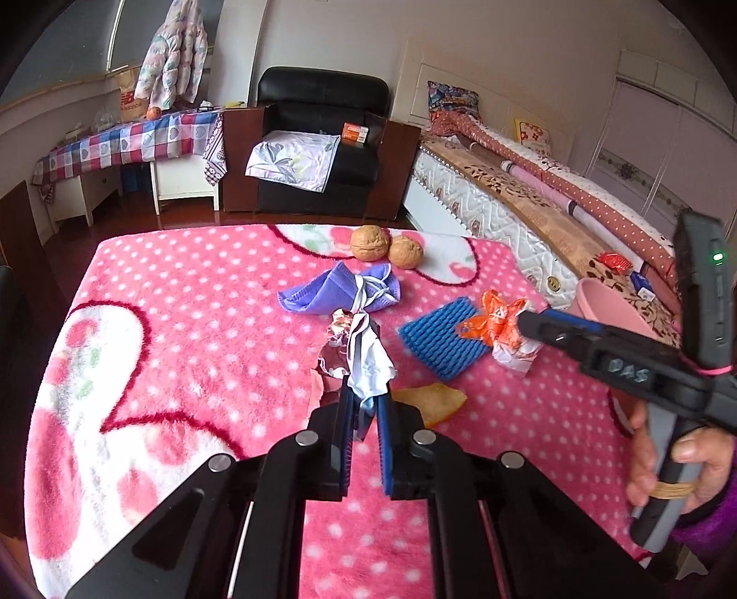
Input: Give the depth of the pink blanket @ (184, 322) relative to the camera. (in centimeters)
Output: 18.2 cm
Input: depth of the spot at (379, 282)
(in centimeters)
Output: 23.4 cm
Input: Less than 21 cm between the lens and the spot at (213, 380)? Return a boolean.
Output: True
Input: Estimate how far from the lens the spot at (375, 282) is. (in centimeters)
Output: 23.2 cm
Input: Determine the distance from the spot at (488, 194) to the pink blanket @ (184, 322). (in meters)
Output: 0.939 m
